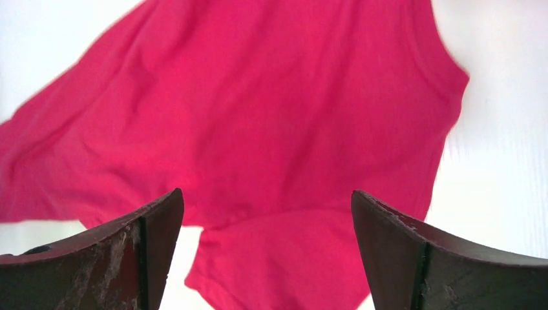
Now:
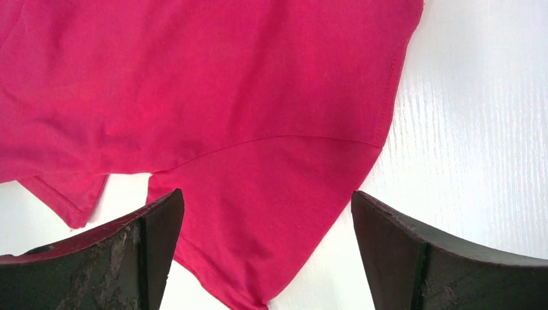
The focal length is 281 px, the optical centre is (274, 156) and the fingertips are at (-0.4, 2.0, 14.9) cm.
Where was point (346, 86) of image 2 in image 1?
[390, 171]
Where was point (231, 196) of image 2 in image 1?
[276, 256]
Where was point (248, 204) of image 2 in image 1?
[291, 265]
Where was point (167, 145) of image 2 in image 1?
[221, 204]
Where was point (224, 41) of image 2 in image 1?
[281, 119]
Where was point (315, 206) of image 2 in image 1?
[355, 273]
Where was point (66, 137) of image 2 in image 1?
[130, 188]
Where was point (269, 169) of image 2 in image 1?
[315, 236]
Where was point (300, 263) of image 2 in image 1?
out of view
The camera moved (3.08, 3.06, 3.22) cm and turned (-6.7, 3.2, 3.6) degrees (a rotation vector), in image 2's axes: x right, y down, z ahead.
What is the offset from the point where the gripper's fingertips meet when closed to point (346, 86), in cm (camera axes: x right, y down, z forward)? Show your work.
Same point in image 1: (390, 171)
Lens distortion: small
Without the rotation = (390, 171) rotated by (6.7, -3.2, -3.6) degrees = (372, 131)
Parallax in y = 131 - 86 = 45 px
Pixels from centre = 131 - 156 = -25 px
Depth = (focal length · move down - pixels from centre · move ahead) / parallax = (281 · 3.06 - (-25) · 3.22) / 45 = (859.86 - (-80.5)) / 45 = 940.36 / 45 = 20.9 cm
Right of the camera = (x - centre x) · depth / focal length = (346 - 274) · 20.9 / 281 = 5.4 cm
Down from the camera = (y - centre y) · depth / focal length = (86 - 156) · 20.9 / 281 = -5.2 cm
Offset = (right, down, depth) - fingertips = (5.4, -5.2, 20.9) - (-0.4, 2.0, 14.9) = (5.8, -7.2, 6.0) cm
Between the fingers? no
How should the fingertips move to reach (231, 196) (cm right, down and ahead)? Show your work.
Same point in image 1: (276, 256)
Lens distortion: small
Without the rotation = (276, 256) rotated by (6.7, -3.2, -3.6) degrees = (266, 221)
Parallax in x = 266 - 231 = 35 px
Pixels from centre = 266 - 274 = -8 px
Depth = (focal length · move right - pixels from centre · move ahead) / parallax = (281 · 3.08 - (-8) · 3.22) / 35 = (865.48 - (-25.76)) / 35 = 891.24 / 35 = 25.5 cm
Right of the camera = (x - centre x) · depth / focal length = (231 - 274) · 25.5 / 281 = -3.9 cm
Down from the camera = (y - centre y) · depth / focal length = (196 - 156) · 25.5 / 281 = 3.6 cm
Offset = (right, down, depth) - fingertips = (-3.9, 3.6, 25.5) - (-0.4, 2.0, 14.9) = (-3.5, 1.6, 10.6) cm
Between the fingers? no
